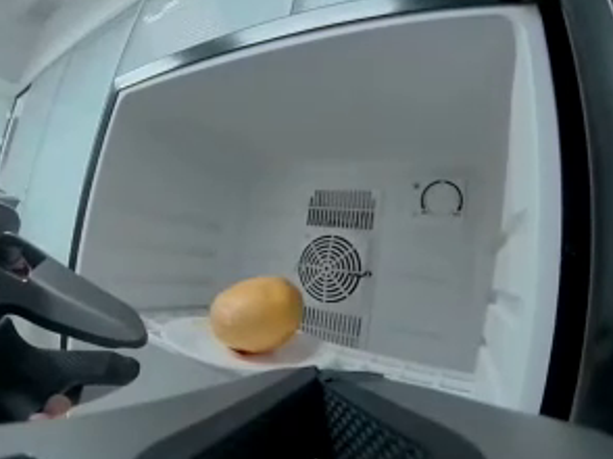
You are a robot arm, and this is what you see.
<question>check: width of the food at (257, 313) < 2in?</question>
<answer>nope</answer>
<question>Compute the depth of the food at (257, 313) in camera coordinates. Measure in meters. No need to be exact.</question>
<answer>0.23m</answer>
